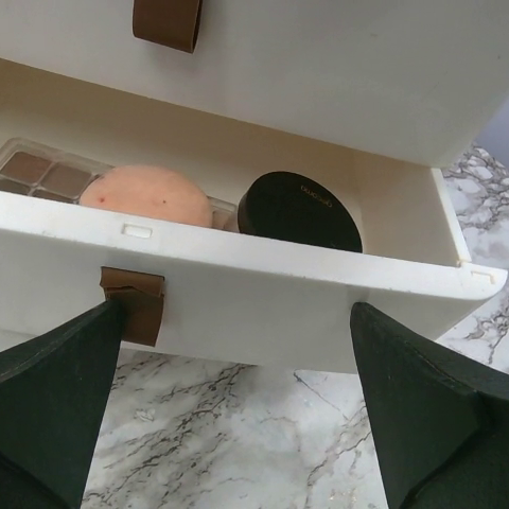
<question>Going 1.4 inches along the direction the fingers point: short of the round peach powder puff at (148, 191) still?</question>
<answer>Yes.</answer>
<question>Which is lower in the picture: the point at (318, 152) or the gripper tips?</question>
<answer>The gripper tips.</answer>
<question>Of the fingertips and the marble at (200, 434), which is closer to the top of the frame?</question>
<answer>The fingertips.</answer>
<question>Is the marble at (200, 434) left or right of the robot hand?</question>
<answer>Left.</answer>
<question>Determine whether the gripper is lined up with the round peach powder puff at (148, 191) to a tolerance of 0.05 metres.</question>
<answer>Yes.</answer>
